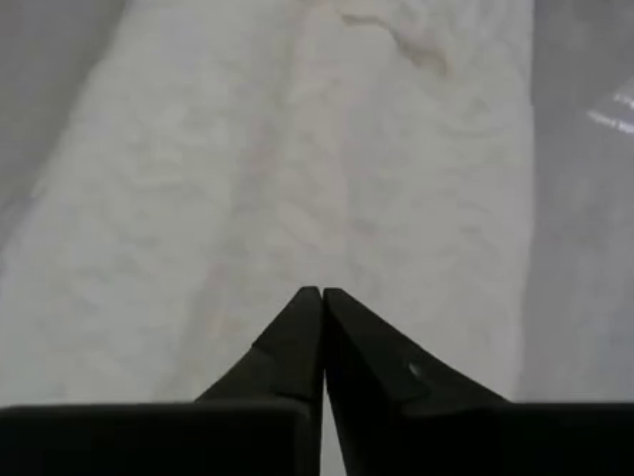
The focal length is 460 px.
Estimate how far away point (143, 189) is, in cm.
21.7
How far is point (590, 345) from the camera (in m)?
0.232
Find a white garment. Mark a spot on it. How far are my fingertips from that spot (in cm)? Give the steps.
Where the fingertips would meet: pixel (321, 311), depth ≈ 11.0 cm
White garment: pixel (294, 149), depth ≈ 23.8 cm
Ahead = object depth − fingertip depth = 23.8 − 11.0 = 12.8 cm
Right of the fingertips ≈ -0.2 cm
Down from the fingertips ≈ -6.1 cm
Distance = √(ahead² + right² + down²) = √(12.8² + (-0.2)² + (-6.1)²) = 14.2 cm
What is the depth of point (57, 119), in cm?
22.4
